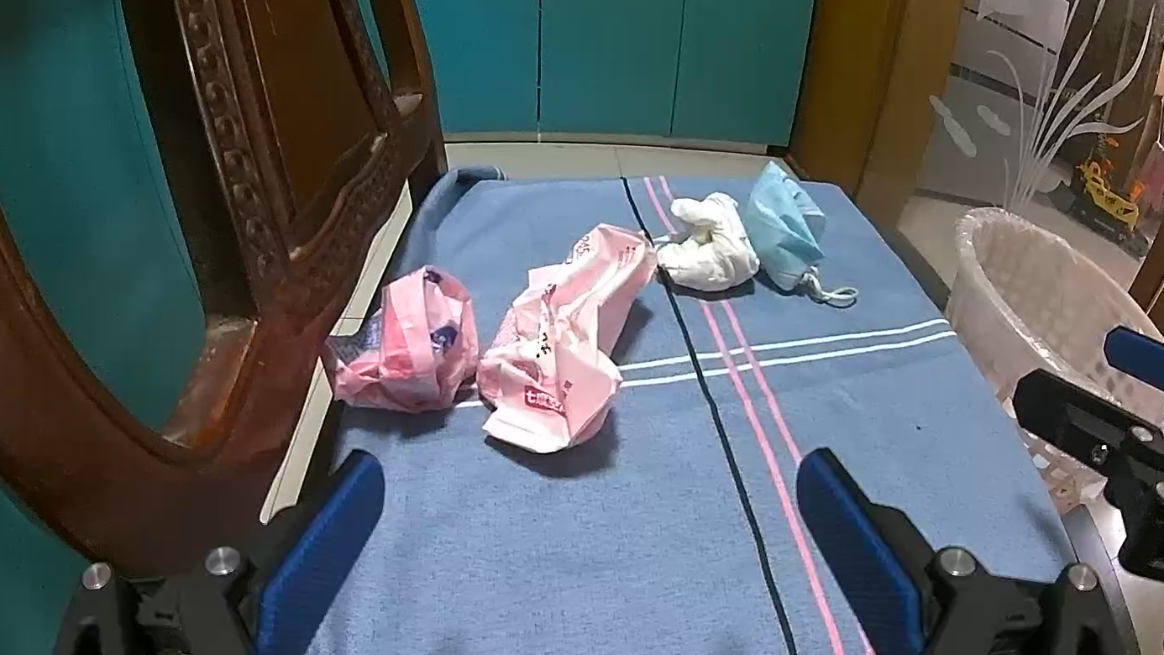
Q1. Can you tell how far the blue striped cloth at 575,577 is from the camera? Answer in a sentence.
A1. That's 192mm.

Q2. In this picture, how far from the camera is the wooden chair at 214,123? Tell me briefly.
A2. Estimated at 137mm.

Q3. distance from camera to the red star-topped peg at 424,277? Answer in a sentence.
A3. I can't see the red star-topped peg here.

